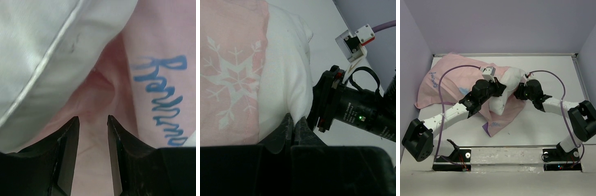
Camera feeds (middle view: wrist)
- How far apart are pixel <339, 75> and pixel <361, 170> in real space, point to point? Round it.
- 21 centimeters
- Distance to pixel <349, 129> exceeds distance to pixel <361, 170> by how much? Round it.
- 43 centimeters farther.
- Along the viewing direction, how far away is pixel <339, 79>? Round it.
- It's 23 centimeters away.
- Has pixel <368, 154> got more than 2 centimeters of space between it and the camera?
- yes
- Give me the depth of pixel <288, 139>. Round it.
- 9 centimeters, roughly.
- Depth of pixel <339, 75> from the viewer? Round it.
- It's roughly 23 centimeters from the lens.
